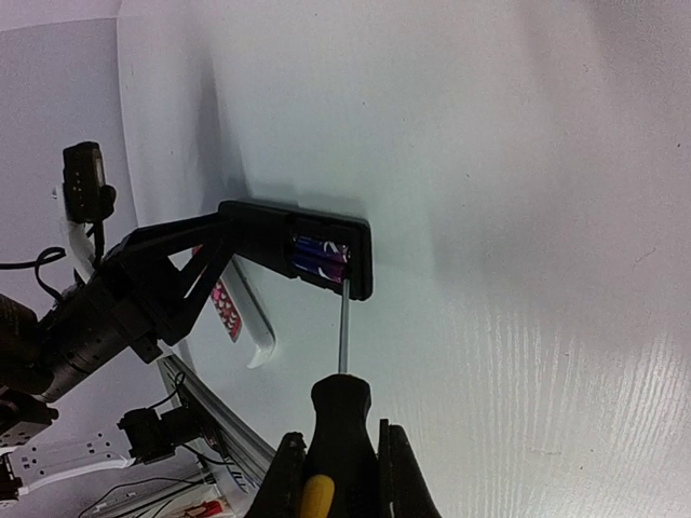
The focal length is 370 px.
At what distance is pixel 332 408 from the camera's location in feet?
0.305

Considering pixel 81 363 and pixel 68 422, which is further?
pixel 68 422

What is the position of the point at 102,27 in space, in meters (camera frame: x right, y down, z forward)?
(-0.496, -0.488, 0.565)

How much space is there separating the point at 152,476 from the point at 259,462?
512 millimetres

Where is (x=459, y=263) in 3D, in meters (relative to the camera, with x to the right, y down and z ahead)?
(0.046, 0.002, 0.137)

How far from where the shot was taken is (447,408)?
15.9 cm

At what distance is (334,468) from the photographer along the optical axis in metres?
0.075

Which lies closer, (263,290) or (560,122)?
(560,122)

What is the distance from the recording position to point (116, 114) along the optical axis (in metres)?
0.620

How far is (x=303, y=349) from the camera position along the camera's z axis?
9.70 inches

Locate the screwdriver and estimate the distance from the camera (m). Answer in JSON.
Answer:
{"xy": [341, 411], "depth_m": 0.092}

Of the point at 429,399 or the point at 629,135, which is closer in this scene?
the point at 629,135

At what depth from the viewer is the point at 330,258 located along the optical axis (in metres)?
0.182

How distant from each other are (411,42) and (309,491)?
0.487 ft

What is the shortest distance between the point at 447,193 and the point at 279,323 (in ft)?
0.564

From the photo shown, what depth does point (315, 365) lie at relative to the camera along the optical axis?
0.241 m

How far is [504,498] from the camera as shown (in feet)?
0.463

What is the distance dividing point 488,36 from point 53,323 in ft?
0.962
